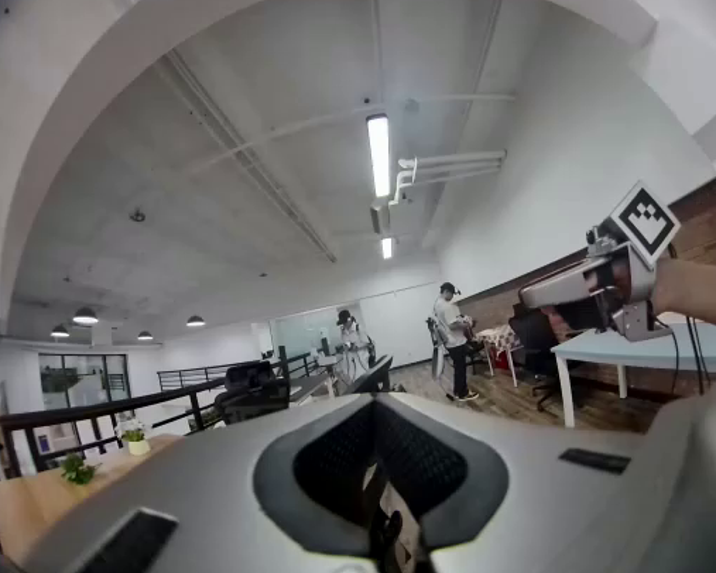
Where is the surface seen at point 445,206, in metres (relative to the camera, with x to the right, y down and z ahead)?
(1.602, -1.480, 3.580)

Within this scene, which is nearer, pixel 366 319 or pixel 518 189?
pixel 518 189

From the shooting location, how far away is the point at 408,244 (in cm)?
522.9

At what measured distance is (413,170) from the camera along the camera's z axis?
80.97 inches

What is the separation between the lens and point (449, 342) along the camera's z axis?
245.6 cm

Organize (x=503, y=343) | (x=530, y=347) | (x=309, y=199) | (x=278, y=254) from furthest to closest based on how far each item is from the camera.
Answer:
(x=278, y=254), (x=309, y=199), (x=503, y=343), (x=530, y=347)

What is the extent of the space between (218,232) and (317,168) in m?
2.23

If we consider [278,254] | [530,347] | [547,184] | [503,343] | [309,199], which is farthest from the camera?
[278,254]

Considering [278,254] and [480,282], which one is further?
[278,254]

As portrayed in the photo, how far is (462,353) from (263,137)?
3.24 meters

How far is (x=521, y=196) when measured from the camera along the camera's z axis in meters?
1.83

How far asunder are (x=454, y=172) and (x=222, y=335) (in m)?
6.37

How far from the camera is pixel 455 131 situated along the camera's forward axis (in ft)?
6.59

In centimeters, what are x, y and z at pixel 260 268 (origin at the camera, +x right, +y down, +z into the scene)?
(-261.7, -47.6, 541.6)

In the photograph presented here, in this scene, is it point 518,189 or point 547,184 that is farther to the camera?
point 518,189

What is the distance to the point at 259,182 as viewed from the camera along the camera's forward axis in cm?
245.5

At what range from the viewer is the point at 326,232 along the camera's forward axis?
4306 mm

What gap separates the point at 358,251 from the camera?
5677 millimetres

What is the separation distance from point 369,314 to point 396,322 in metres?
0.72

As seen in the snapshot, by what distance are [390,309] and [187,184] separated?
4832 mm

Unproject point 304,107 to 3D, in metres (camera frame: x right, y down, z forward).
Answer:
(-0.539, -1.734, 1.671)

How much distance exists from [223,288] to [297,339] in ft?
8.96

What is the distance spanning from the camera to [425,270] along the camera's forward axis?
5.48m
